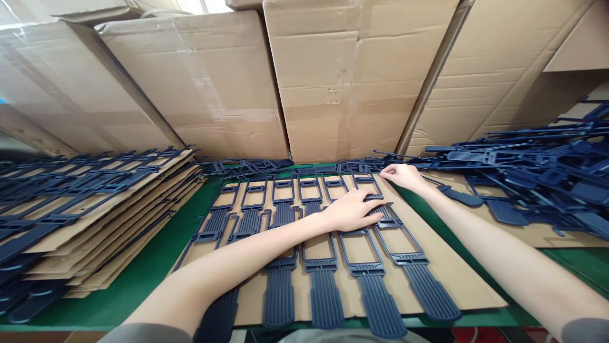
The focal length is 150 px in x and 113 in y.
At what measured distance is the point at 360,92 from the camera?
1.245ft

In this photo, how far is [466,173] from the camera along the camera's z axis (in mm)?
400

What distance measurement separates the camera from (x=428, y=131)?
1.465ft

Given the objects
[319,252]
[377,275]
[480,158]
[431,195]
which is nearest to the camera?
[377,275]

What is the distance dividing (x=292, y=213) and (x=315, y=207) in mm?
54

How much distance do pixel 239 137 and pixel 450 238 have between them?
0.614 m

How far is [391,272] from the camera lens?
22.2 cm

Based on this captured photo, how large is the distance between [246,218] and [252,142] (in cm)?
33.3

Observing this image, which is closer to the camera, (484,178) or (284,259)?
(284,259)

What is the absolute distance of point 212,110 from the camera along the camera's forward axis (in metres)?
0.426

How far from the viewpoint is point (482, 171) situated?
38.0cm

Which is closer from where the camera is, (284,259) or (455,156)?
(284,259)

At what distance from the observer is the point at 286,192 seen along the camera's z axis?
0.391 meters

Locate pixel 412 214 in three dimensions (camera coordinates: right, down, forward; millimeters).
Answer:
(216, 117, 311)

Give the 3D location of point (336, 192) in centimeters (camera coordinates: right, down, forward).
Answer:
(7.3, 7.0, 38.2)

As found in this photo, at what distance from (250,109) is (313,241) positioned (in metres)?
0.464

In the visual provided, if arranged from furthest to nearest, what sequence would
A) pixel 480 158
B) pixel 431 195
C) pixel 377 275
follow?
1. pixel 480 158
2. pixel 431 195
3. pixel 377 275

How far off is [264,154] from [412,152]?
1.654 ft

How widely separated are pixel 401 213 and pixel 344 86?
16.08 inches

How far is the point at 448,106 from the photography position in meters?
0.393

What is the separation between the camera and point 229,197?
1.272 feet

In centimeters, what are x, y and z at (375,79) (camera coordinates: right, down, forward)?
(16.0, -28.7, 35.3)

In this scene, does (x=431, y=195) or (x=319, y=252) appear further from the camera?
(x=431, y=195)
